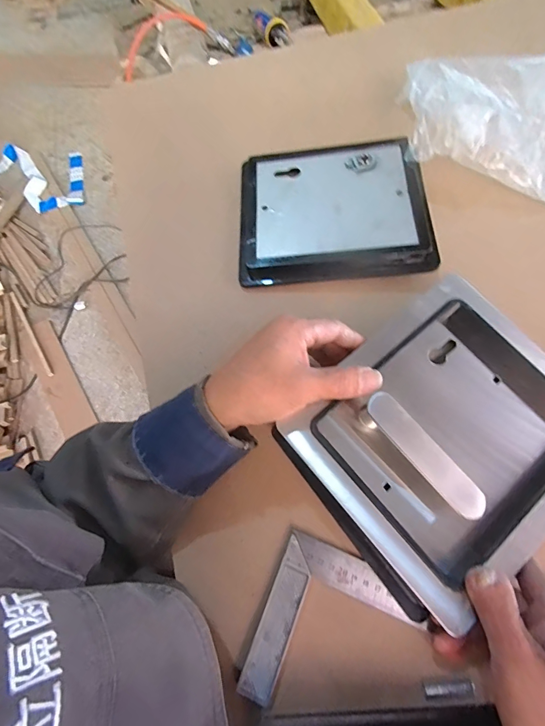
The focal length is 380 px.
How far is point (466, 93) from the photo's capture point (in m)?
0.42

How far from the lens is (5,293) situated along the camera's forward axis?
176.1cm

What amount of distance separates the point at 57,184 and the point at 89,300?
0.85 meters

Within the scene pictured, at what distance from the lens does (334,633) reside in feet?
0.99

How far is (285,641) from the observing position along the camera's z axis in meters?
0.30

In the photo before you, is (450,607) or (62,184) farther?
(62,184)

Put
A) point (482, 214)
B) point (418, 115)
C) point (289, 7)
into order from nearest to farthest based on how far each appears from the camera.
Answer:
1. point (418, 115)
2. point (482, 214)
3. point (289, 7)

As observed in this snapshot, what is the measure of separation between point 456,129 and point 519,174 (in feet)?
0.31

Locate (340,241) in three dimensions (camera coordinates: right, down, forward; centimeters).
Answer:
(7.4, -13.1, 40.9)

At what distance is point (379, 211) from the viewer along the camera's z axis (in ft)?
1.39

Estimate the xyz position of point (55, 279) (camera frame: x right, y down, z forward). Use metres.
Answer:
(-1.055, -0.404, 1.835)

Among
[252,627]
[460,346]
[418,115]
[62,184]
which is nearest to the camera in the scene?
[252,627]

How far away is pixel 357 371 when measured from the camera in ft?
0.97

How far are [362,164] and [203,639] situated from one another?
47.7 centimetres

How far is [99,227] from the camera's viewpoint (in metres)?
1.97

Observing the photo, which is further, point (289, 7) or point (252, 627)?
point (289, 7)

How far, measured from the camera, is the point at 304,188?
0.45 metres

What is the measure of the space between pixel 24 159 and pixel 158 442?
2.58m

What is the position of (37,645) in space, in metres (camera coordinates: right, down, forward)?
(-0.103, 0.124, 0.166)

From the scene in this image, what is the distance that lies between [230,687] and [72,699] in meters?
0.17

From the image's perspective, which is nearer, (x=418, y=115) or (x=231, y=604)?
(x=231, y=604)

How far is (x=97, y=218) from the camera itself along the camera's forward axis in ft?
6.58

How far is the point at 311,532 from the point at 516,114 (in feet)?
1.68
